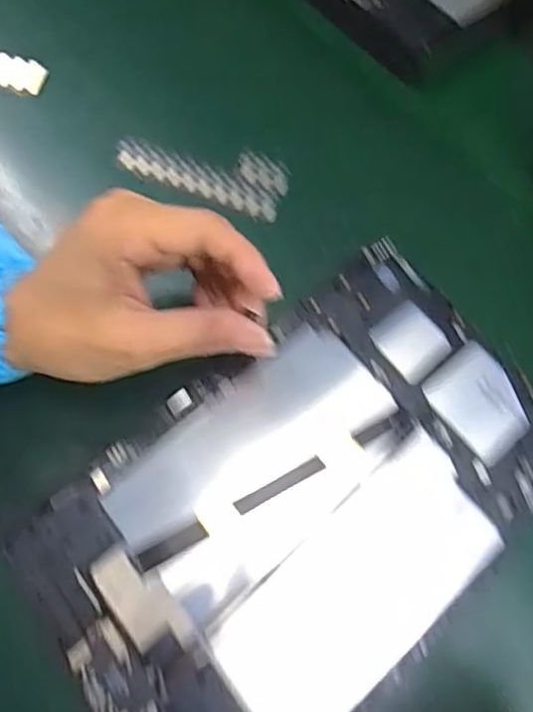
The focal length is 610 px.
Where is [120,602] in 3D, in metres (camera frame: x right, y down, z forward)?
(-0.062, 0.103, 0.271)

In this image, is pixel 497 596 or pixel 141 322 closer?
pixel 141 322

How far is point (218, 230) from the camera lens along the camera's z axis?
0.749 ft

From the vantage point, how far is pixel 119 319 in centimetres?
24.1

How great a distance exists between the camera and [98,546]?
0.28m

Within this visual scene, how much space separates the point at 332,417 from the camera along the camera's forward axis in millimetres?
297

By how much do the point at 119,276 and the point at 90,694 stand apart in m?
0.17

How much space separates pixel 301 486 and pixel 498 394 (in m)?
0.11

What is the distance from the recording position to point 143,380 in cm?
30.7

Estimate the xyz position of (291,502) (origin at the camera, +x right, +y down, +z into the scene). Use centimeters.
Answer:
(1.2, 6.6, 28.7)

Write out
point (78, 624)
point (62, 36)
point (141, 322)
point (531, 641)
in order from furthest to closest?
point (62, 36)
point (531, 641)
point (78, 624)
point (141, 322)

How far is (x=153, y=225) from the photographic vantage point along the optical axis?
0.23m

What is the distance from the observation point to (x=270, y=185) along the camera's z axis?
355mm

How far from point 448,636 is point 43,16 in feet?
3.49

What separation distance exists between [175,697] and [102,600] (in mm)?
48

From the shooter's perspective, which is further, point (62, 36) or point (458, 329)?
point (62, 36)

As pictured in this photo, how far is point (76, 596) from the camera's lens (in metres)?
0.27

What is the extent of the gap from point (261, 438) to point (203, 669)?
0.315 feet

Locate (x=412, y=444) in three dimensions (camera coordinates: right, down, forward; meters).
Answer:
(0.070, 0.041, 0.295)

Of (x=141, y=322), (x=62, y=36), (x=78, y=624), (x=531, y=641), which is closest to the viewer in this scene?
(x=141, y=322)

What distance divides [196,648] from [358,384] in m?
0.13

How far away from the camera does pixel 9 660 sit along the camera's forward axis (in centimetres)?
27.2
